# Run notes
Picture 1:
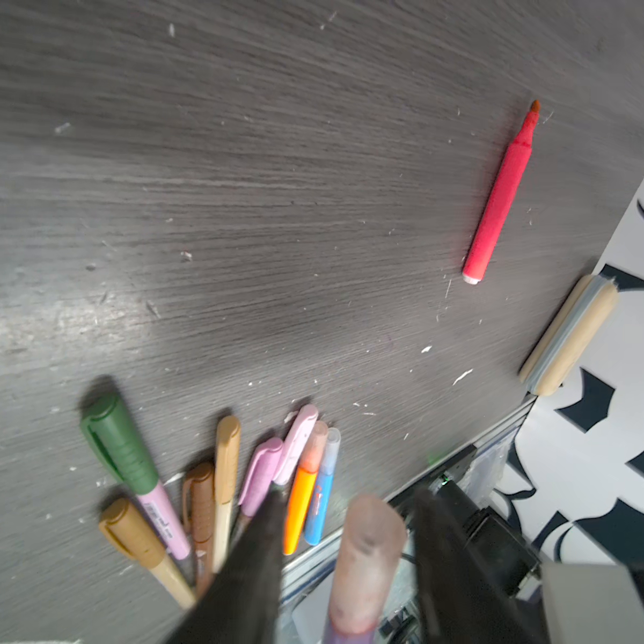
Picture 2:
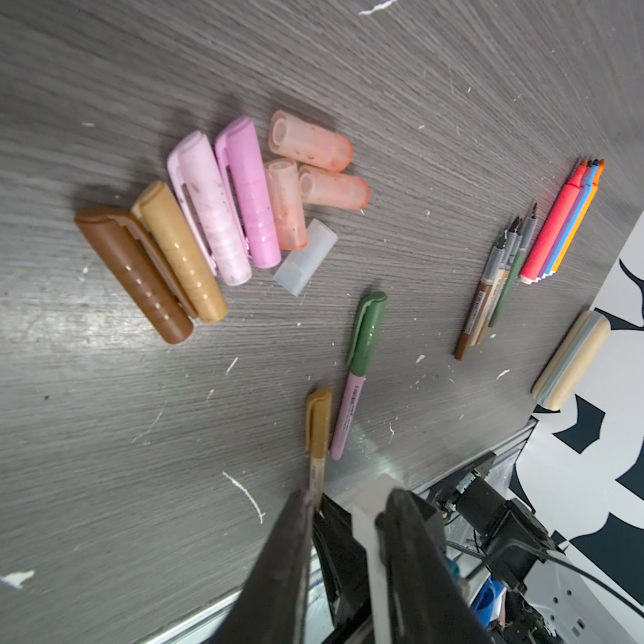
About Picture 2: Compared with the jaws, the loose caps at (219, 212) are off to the left.
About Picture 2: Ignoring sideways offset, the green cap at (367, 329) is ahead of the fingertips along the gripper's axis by 5.7 inches.
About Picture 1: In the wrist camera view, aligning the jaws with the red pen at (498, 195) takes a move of 4.4 inches right and 1.6 inches up.
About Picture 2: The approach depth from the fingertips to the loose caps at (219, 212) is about 3.2 inches.
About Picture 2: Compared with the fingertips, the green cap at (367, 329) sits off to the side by 0.7 inches right.
